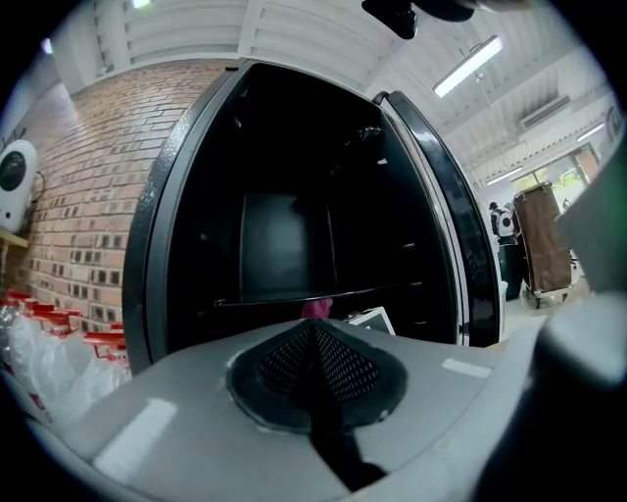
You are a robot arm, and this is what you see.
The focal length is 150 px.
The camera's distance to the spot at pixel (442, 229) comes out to 19.0cm.
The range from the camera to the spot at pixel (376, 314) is 17.7cm.
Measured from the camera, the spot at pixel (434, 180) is 20.3cm away.
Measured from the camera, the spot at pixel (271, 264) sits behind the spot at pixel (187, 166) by 31.5cm.
